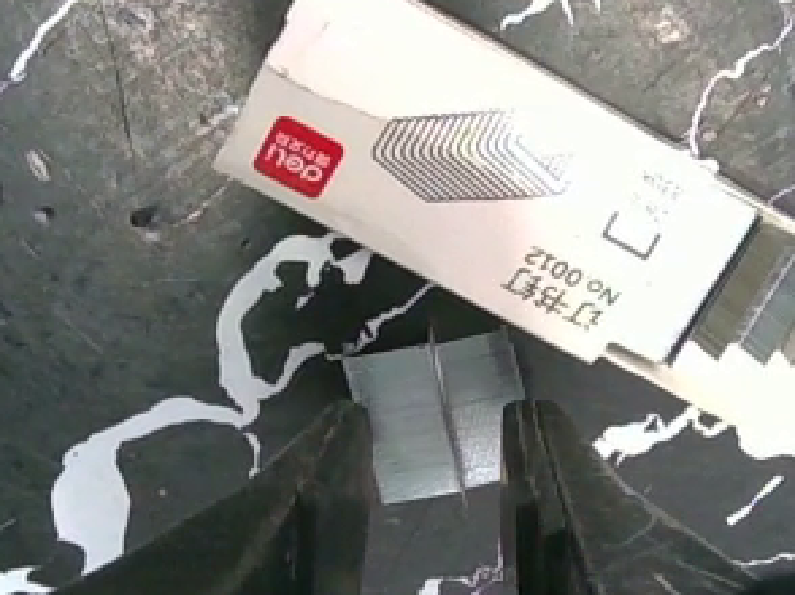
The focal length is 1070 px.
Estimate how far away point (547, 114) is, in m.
0.124
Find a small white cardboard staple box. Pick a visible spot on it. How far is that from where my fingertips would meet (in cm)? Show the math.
Where the fingertips would meet: at (436, 419), depth ≈ 14.9 cm
Small white cardboard staple box: at (393, 125), depth ≈ 12.0 cm
Forward = object depth - fingertip depth = 12.0 - 14.9 = -2.9 cm
Right of the fingertips ≈ -0.3 cm
Down from the fingertips ≈ -3.6 cm
Total distance = √(forward² + right² + down²) = √((-2.9)² + (-0.3)² + (-3.6)²) = 4.6 cm
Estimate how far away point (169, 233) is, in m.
0.145
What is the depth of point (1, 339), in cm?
14.9
